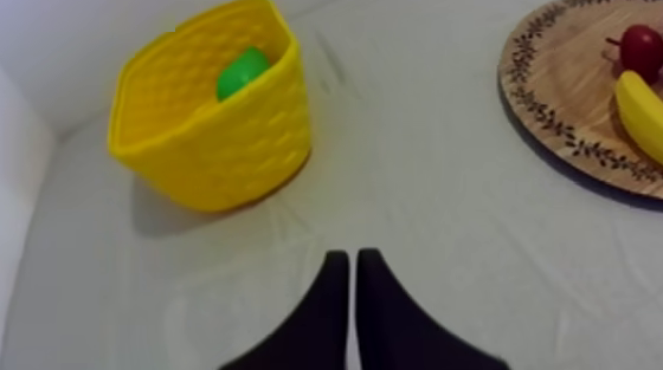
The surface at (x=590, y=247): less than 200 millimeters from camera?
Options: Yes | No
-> No
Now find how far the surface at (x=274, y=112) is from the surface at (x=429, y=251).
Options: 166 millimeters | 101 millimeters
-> 166 millimeters
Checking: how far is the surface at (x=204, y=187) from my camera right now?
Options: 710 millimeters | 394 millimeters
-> 394 millimeters
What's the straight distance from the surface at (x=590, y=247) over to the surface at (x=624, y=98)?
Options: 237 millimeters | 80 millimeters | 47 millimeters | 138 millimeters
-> 138 millimeters
